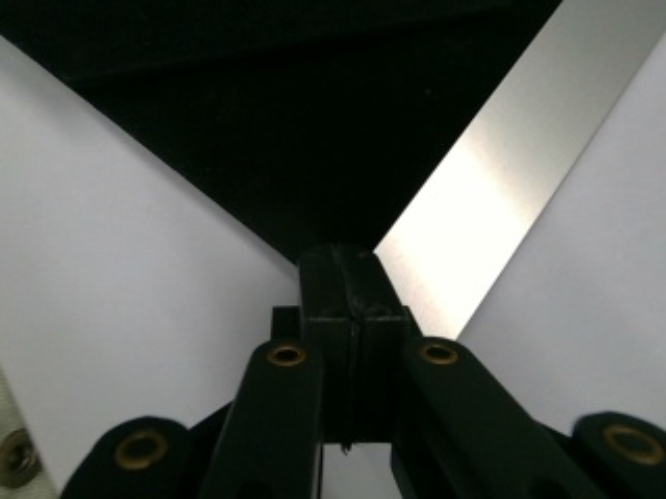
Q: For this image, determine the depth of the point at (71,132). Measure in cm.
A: Close to 13.3 centimeters.
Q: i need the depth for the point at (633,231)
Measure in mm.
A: Roughly 146 millimeters.
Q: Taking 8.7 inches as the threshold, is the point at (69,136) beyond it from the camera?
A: no
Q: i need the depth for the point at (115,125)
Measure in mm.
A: It's roughly 136 millimeters from the lens.
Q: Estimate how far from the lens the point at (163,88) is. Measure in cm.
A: I'd estimate 13.8 centimeters.
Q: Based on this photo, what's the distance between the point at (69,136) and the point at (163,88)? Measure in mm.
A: Roughly 32 millimeters in a straight line.
